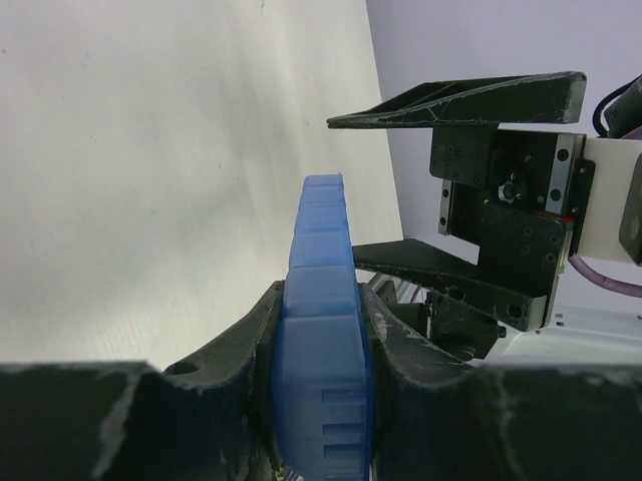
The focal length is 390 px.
Prompt: Guess how far point (613, 314) is from the lens. Give it in centimetres. No need to be exact.
Response: 42 cm.

Prompt: Guess how far point (281, 113) is from the lens. Give it in centimetres. No need to be exact.
Response: 36 cm.

Prompt: Guess how far point (166, 55) is from the lens. Give it in centimetres. No need to be exact.
Response: 24 cm.

